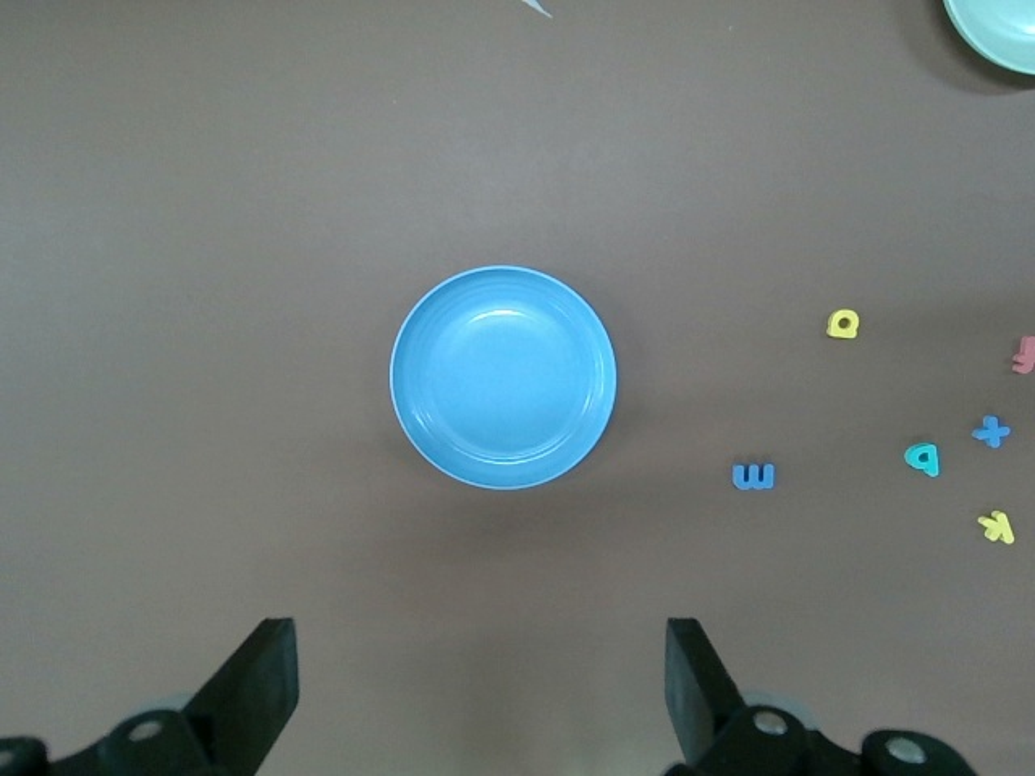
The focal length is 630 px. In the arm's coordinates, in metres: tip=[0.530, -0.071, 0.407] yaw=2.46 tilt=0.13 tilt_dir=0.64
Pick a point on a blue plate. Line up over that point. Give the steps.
Blue plate: at (505, 375)
Spot straight below the gripper: (524, 368)
Gap right in the picture ≈ -0.018 m
Gap up in the picture ≈ -0.007 m
Picture right, in the arm's axes = (cos(yaw), sin(yaw)) = (cos(2.46), sin(2.46)) = (-0.777, 0.630)
Picture up, in the arm's axes = (-sin(yaw), cos(yaw)) = (-0.630, -0.777)
Move = gap right × picture right + gap up × picture up = -0.018 × (-0.777, 0.630) + (-0.007) × (-0.630, -0.777) = (0.018, -0.006) m
New position = tip + move = (0.530, -0.071) + (0.018, -0.006) = (0.548, -0.077) m
Distance to move = √(0.018² + (-0.006)²) = 0.019 m
Already lined up (within 0.02 m)? 0.019 < 0.02, so yes
